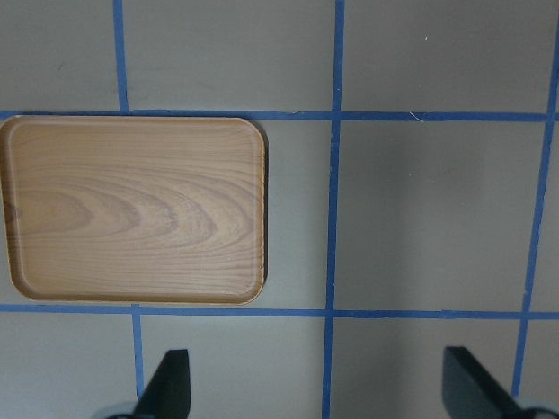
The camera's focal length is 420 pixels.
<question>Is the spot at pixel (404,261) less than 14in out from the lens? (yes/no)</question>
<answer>No.</answer>
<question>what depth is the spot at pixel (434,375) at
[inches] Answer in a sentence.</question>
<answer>The spot at pixel (434,375) sits about 20.9in away.</answer>
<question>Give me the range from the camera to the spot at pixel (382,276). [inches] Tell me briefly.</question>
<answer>Maybe 20.0in.</answer>
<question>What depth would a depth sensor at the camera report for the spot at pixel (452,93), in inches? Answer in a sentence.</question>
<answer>The camera is 18.3in from the spot at pixel (452,93).</answer>
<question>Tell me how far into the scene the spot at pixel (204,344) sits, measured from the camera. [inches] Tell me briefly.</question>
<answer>20.8in from the camera.</answer>
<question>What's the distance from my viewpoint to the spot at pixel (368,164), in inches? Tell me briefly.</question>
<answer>Somewhere near 19.0in.</answer>
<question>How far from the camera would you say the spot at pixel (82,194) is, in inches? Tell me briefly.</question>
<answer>About 19.4in from the camera.</answer>
